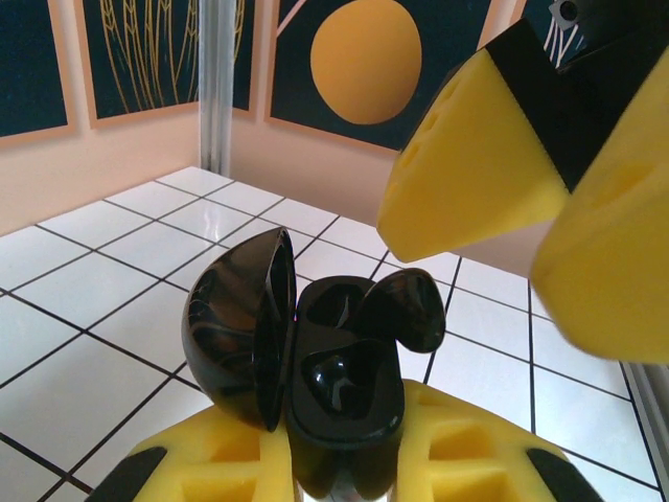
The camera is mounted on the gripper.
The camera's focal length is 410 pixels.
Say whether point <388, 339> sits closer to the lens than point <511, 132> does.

Yep

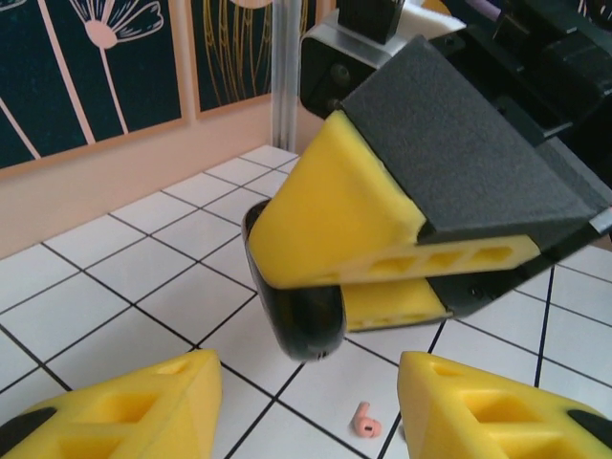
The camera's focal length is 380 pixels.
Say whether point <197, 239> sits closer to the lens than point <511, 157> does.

Nope

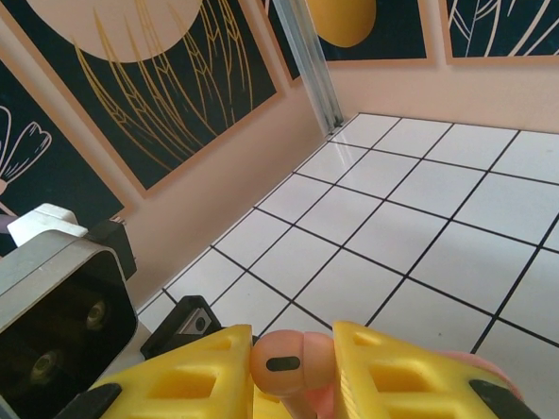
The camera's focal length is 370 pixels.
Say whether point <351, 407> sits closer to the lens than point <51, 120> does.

Yep

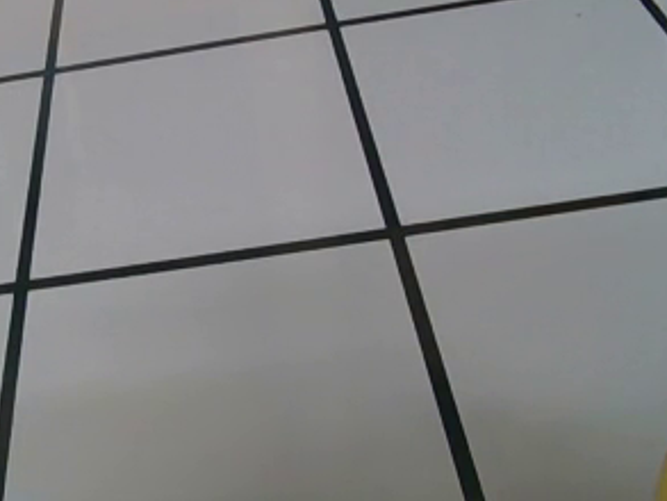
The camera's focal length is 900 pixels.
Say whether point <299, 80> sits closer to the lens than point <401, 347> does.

Nope

